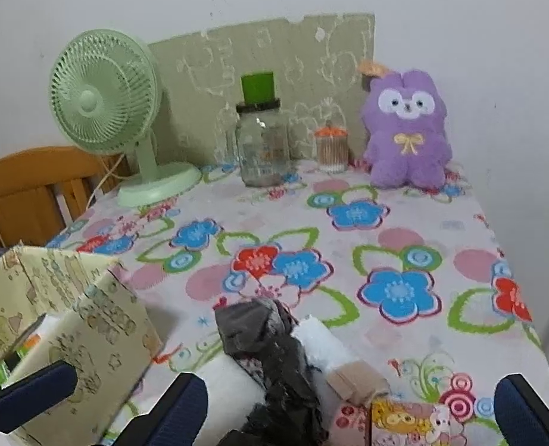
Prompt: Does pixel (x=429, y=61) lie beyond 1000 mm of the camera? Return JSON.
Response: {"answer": false}

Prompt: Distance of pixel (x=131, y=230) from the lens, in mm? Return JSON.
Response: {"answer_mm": 555}

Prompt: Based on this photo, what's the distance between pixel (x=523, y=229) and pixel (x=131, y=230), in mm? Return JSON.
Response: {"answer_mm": 763}

